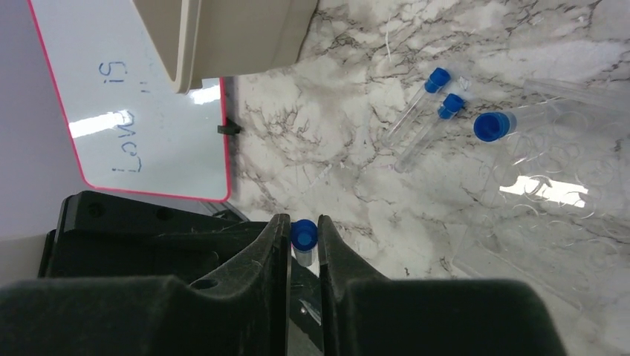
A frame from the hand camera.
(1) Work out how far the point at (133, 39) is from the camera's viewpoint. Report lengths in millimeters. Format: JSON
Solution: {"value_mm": 495}
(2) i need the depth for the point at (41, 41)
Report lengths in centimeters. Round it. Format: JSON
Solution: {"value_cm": 51}
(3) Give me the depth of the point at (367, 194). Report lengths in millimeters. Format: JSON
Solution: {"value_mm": 341}
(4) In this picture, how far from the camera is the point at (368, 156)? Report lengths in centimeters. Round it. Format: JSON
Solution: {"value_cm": 33}
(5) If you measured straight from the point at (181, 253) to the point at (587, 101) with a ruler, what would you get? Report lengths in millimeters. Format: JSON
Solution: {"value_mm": 256}
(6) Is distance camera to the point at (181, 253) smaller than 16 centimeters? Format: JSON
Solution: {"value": false}
